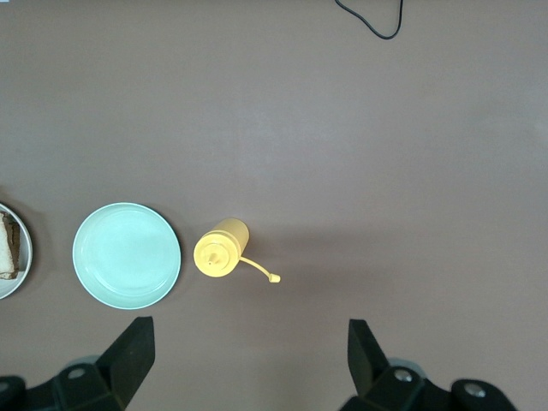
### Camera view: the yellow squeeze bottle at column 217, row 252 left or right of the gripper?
Left for the yellow squeeze bottle at column 217, row 252.

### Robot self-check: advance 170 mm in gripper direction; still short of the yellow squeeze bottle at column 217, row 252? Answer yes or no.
Yes.

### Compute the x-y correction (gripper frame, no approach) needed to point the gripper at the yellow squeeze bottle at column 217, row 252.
Shift 65 mm to the left and 34 mm down.

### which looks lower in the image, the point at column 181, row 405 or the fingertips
The point at column 181, row 405 is lower in the image.

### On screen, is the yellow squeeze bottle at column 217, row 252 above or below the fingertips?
The yellow squeeze bottle at column 217, row 252 appears above the fingertips in the camera image.

